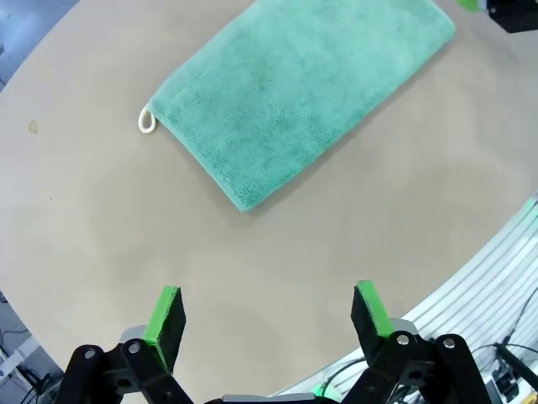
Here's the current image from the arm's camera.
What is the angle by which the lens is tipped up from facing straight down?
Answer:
8 deg
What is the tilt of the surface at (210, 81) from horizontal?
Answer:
0 deg
